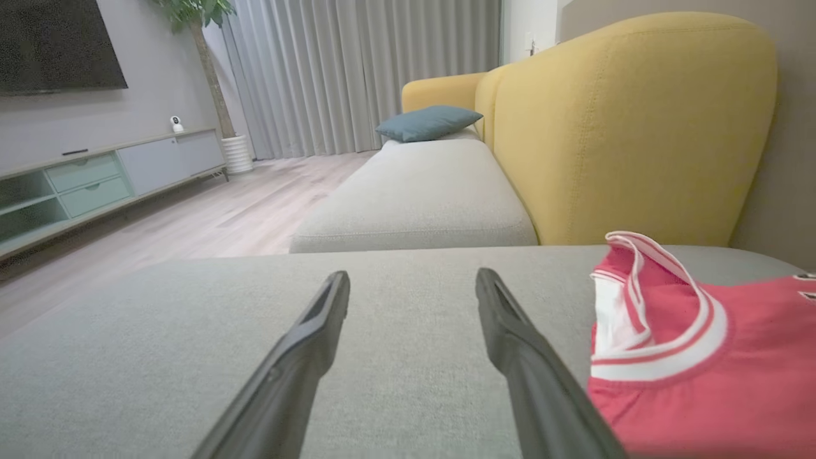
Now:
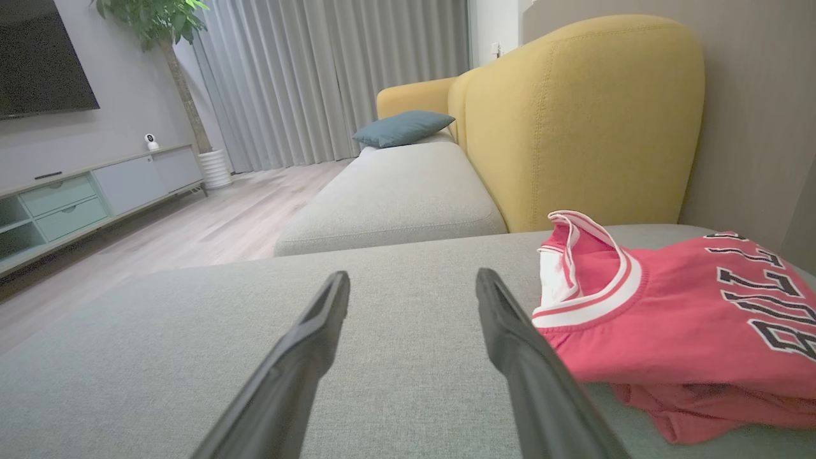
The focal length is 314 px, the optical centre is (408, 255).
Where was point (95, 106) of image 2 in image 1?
[124, 85]
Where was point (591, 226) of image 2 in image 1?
[659, 253]
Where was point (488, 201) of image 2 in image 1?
[518, 207]
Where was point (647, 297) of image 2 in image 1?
[735, 351]
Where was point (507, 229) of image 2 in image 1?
[538, 240]
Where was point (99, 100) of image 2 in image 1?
[127, 80]
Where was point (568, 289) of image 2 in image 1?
[638, 334]
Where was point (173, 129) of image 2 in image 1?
[198, 112]
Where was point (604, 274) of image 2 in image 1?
[677, 315]
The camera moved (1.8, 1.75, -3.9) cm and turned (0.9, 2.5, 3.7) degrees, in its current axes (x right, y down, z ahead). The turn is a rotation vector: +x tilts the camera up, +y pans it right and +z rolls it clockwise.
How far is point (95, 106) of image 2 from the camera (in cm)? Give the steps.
Match in image 1: (124, 85)
Lens distortion: too large to triangulate
Depth ≈ 218.5 cm
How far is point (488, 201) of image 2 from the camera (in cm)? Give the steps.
Match in image 1: (518, 207)
Lens distortion: small
With the camera's turn undone = (518, 207) rotated by (-0.9, -2.5, -3.7) degrees = (500, 206)
Disparity in x = 500 - 488 = 12 px
Pixels from centre = 500 - 408 = 92 px
Depth = (focal length * move right - pixels from centre * move ahead) / disparity = (314 * 1.8 - 92 * (-3.9)) / 12 = (565.2 - (-358.8)) / 12 = 924 / 12 = 77.0 cm
